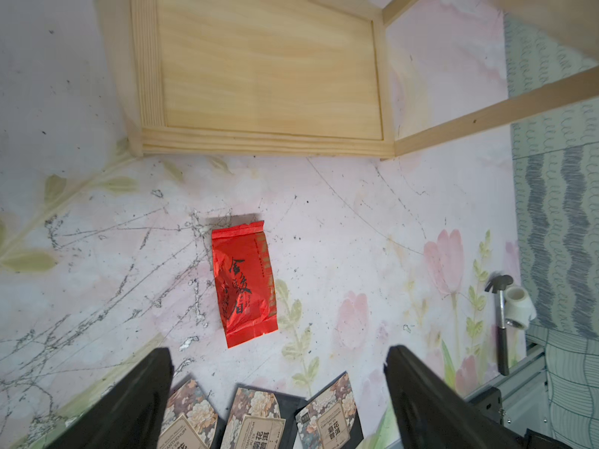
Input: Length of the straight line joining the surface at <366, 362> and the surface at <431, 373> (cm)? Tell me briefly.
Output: The distance of the surface at <366, 362> from the surface at <431, 373> is about 28.4 cm.
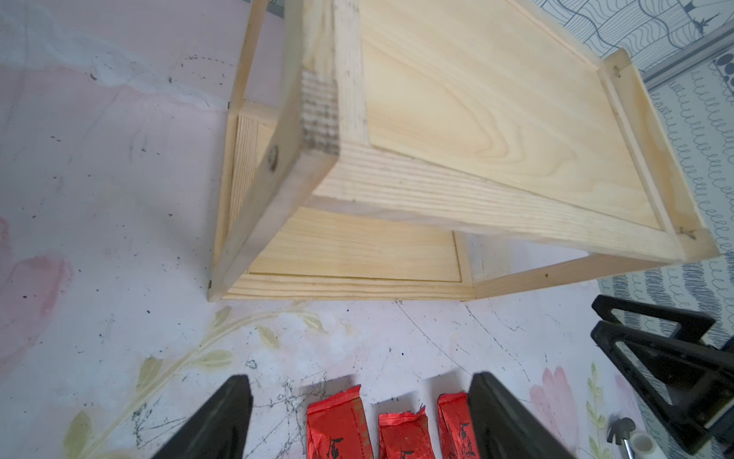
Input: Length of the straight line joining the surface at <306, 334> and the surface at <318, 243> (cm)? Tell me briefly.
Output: The distance of the surface at <306, 334> from the surface at <318, 243> is about 8.1 cm.
